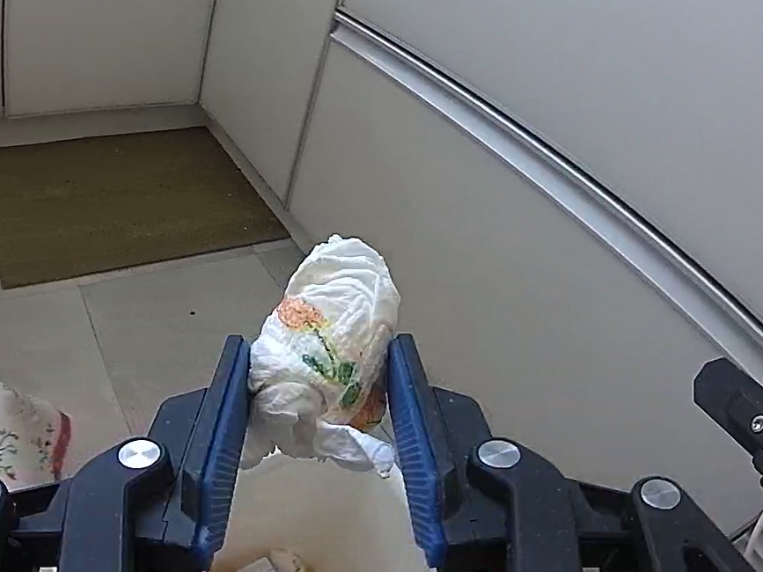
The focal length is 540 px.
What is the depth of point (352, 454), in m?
0.108
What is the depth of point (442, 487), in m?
0.072
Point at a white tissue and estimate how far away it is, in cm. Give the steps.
Location: (320, 349)
Edge pixels: (251, 349), (385, 356)
Size in pixels = √((385 - 251)² + (356 - 349)²) = 134 px
Physical size ≈ 2.9 cm
Distance from the camera = focal length × physical size / size in pixels = 540 × 2.9 / 134 = 11.7 cm
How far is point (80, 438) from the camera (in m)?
0.546
